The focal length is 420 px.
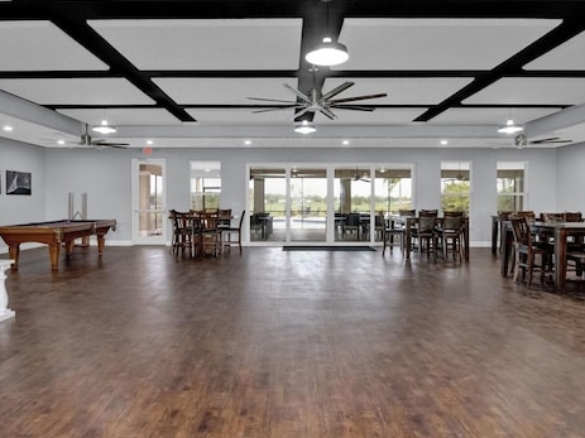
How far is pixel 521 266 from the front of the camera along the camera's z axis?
240 inches

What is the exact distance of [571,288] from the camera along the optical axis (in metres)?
5.80

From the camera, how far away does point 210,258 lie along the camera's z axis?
8.63m

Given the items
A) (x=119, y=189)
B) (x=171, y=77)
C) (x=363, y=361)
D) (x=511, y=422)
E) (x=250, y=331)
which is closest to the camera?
(x=511, y=422)

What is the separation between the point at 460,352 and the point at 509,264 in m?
5.22

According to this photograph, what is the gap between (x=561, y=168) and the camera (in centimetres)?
1101

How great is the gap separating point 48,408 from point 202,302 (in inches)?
99.0

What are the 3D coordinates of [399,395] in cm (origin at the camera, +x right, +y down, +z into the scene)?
(64, 105, 258)

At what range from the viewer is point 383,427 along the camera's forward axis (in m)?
2.22

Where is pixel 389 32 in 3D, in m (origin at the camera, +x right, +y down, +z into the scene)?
(0.97, -1.87, 4.19)

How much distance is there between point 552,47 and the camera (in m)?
4.66

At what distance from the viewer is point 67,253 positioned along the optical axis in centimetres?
855

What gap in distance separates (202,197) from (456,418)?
963 centimetres

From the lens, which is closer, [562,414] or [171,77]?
[562,414]

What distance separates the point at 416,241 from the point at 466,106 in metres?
4.34

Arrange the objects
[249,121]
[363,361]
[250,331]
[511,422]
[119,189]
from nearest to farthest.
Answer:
[511,422]
[363,361]
[250,331]
[249,121]
[119,189]

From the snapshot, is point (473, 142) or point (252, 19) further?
point (473, 142)

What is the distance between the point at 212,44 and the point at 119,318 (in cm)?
303

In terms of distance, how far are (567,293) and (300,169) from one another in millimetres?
6986

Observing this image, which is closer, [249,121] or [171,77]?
[171,77]

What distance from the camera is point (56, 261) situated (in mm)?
6909

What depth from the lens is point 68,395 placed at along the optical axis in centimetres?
249

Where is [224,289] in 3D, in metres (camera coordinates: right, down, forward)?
(-0.91, 0.93, 5.53)
